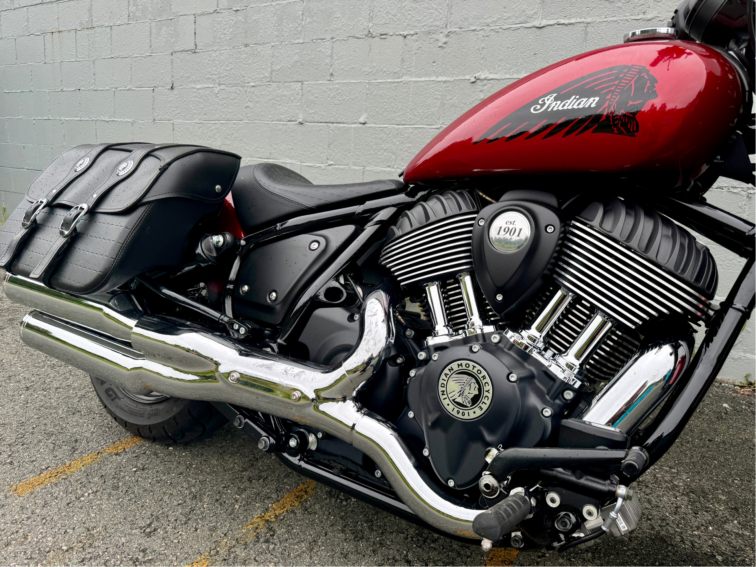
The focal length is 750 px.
### 0.15 metres wide hole, the embossed concho badge at pixel (465, 390) pass or not
Format: JSON
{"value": true}

### Report the depth value at the embossed concho badge at pixel (465, 390). (Unit: meters) Roughly is fine. Format: JSON
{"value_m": 1.3}

### Guess the length of the red fuel tank. (Unit: meters) Roughly is fine. Format: JSON
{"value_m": 0.6}

### Estimate the true distance between the chrome exhaust pipe at pixel (243, 381) and the red fuel tank at pixel (596, 118). (Unit: meters) Roughly is fine. Format: JSON
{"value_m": 0.8}

### What length does the black war bonnet decal have? (Unit: meters) Roughly is fine. Format: JSON
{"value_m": 0.3}

